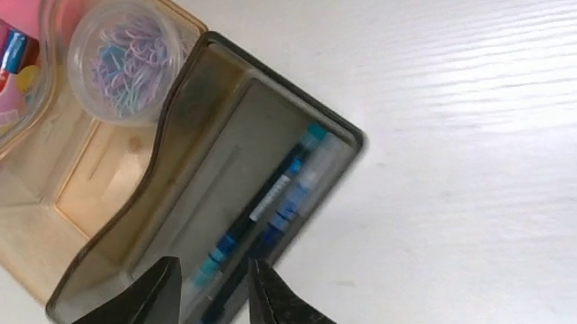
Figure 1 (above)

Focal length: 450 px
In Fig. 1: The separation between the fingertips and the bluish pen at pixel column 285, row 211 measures 9.7 centimeters.
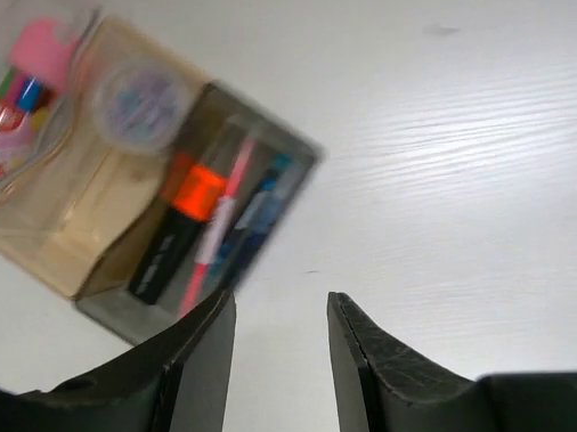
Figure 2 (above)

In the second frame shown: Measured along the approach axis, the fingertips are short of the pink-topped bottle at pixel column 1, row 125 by 17.0 centimeters.
